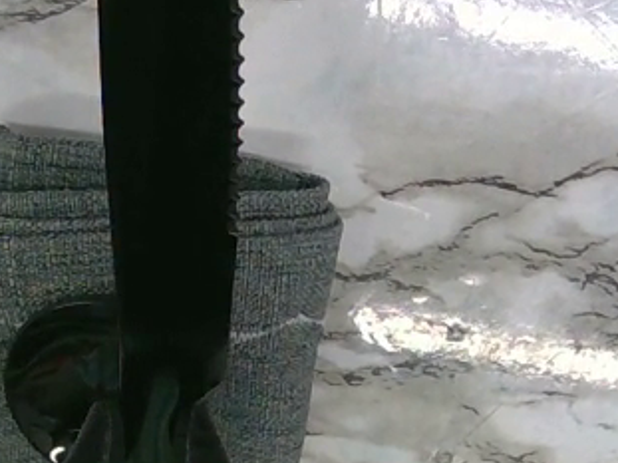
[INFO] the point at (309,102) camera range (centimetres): 17.4
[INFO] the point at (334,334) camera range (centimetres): 18.9
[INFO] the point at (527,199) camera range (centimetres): 18.3
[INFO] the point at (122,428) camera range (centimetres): 12.5
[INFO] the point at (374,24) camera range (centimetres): 17.1
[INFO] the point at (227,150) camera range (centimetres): 11.1
